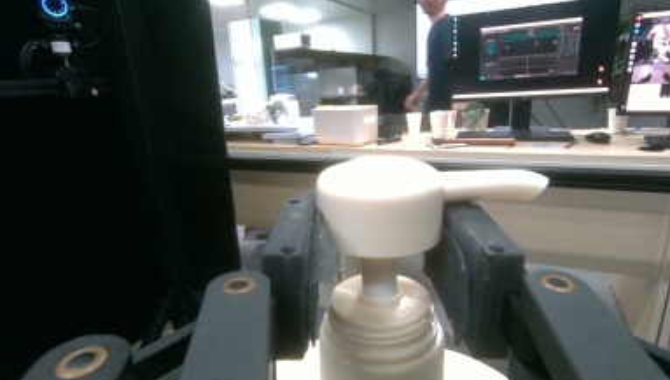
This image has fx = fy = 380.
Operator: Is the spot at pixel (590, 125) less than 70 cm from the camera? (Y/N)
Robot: N
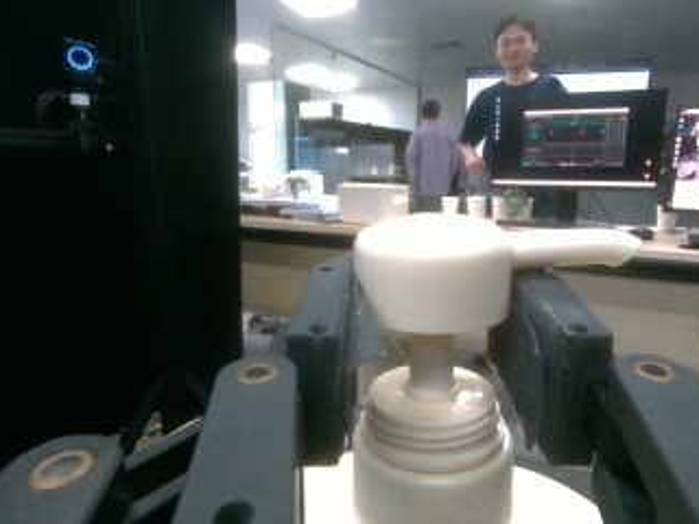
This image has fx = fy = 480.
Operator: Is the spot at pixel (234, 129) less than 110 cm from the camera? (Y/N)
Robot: N
